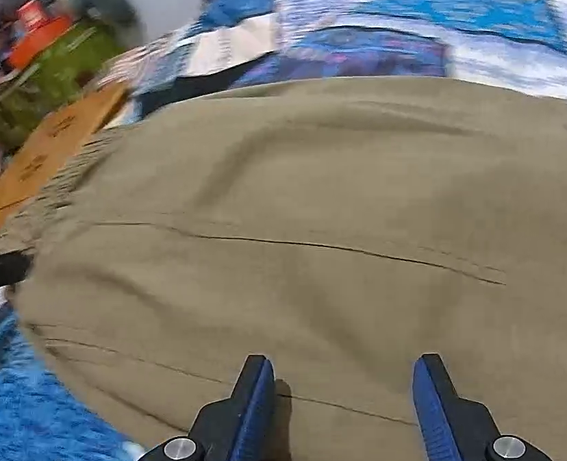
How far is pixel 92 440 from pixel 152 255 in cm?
8.3

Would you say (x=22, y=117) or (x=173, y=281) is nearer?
(x=173, y=281)

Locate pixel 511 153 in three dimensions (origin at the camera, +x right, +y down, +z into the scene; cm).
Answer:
(11.6, -4.2, 19.4)

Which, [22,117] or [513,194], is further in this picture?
[22,117]

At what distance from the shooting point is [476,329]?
128 mm

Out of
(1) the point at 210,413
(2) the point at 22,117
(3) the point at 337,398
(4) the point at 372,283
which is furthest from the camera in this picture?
(2) the point at 22,117

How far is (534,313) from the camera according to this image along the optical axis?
5.07 inches

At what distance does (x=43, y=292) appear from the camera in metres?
0.196

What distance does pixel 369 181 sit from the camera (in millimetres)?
185

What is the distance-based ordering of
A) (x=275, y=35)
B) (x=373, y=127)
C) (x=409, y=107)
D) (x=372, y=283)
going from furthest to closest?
1. (x=275, y=35)
2. (x=409, y=107)
3. (x=373, y=127)
4. (x=372, y=283)

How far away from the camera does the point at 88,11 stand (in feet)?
4.849

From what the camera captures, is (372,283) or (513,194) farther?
(513,194)

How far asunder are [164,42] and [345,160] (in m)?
1.043

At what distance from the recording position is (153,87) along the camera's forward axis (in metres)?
0.669

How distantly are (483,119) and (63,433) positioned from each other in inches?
11.05

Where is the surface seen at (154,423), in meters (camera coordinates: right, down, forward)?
(-0.045, 0.063, 0.128)

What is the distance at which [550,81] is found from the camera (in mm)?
332

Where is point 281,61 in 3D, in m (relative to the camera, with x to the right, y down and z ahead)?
(-0.005, -0.157, 0.371)

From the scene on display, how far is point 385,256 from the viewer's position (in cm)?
15.3

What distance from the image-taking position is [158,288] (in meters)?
0.165

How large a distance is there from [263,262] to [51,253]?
132 millimetres

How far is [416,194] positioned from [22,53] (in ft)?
5.583

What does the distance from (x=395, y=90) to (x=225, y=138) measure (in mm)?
136
